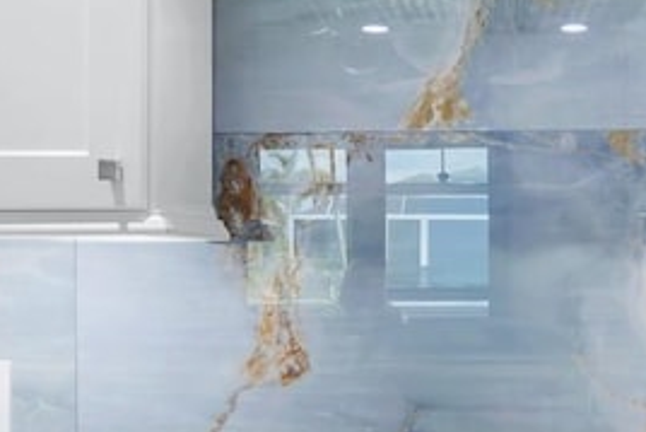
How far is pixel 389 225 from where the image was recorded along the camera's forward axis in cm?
156

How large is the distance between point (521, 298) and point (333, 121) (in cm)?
42

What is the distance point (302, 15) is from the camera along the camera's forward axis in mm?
1604

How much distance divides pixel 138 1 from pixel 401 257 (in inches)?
22.3

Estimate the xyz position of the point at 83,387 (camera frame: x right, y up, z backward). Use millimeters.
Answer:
(-385, -282, -1613)

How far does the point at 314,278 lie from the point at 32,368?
1.58 feet

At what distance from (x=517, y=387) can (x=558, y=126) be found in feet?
1.42

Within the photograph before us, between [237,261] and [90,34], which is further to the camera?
[237,261]

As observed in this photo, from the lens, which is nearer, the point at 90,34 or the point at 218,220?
the point at 90,34

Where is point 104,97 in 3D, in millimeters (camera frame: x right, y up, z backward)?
(-270, 147, -1269)

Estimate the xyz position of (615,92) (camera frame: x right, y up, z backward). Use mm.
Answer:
(478, 202, -1506)

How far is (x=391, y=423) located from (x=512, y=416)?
7.8 inches

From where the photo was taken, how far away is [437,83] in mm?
1558

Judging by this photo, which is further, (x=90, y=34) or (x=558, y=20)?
(x=558, y=20)

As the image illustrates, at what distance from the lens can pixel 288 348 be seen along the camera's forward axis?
5.15 ft

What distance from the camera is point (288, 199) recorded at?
62.7 inches

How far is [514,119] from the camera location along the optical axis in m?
1.53

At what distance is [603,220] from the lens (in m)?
1.50

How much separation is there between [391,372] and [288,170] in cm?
37

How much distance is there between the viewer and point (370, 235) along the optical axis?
1.57m

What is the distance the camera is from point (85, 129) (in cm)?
128
